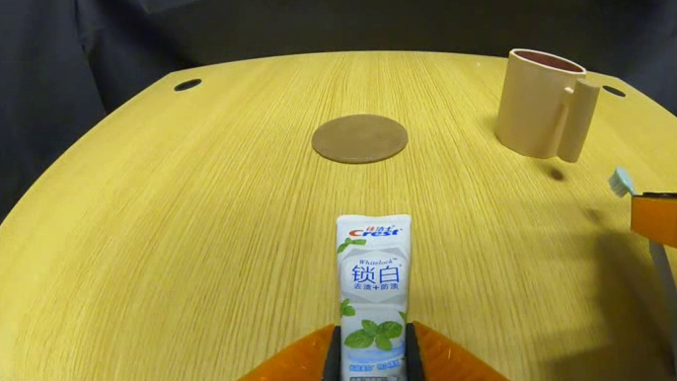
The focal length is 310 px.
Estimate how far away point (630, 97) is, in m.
0.417
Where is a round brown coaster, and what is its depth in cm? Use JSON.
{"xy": [359, 138], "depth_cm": 26.7}
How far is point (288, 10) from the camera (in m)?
0.430
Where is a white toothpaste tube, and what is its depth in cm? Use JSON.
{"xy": [371, 304], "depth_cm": 12.9}
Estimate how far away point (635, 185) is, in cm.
22.4
